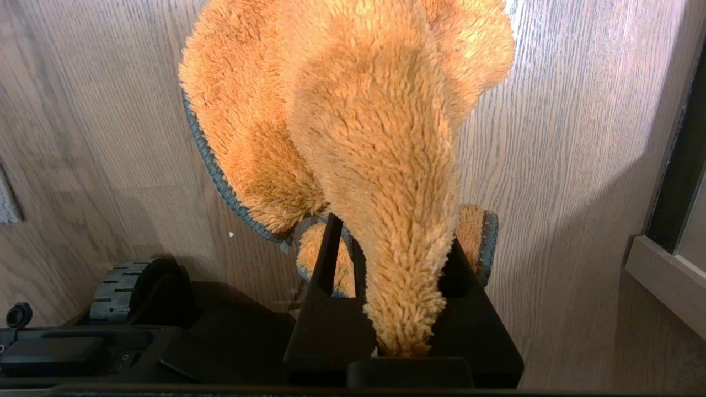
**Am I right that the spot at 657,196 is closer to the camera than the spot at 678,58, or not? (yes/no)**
No.

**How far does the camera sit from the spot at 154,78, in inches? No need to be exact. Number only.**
17

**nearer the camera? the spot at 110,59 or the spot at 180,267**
spot at 110,59

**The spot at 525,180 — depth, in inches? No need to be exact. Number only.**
19

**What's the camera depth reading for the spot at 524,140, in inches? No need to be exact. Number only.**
18

